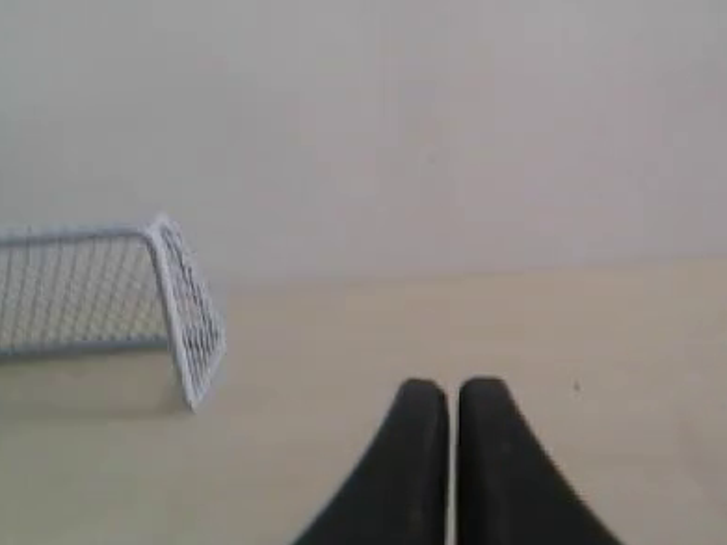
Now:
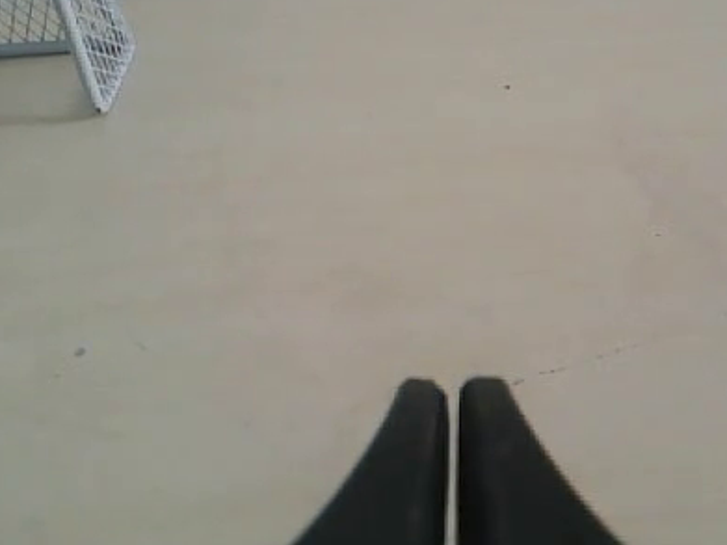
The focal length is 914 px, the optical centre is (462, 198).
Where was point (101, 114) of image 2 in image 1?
[191, 409]
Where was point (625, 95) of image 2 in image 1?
[689, 394]
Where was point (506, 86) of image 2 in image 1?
[573, 383]
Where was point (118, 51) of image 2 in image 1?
[212, 348]
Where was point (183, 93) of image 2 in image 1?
[268, 389]
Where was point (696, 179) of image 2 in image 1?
out of view
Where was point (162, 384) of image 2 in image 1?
out of view
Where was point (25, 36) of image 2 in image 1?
[127, 331]
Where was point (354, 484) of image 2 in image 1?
on the gripper
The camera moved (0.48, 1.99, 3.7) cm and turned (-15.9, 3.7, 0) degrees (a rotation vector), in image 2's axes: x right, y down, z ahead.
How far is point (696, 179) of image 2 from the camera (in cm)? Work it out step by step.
In image 1: out of view, so can't triangulate
Depth by eye ≈ 44.9 cm
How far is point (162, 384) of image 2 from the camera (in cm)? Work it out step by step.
In image 1: out of view, so can't triangulate
Depth by eye ≈ 35.8 cm
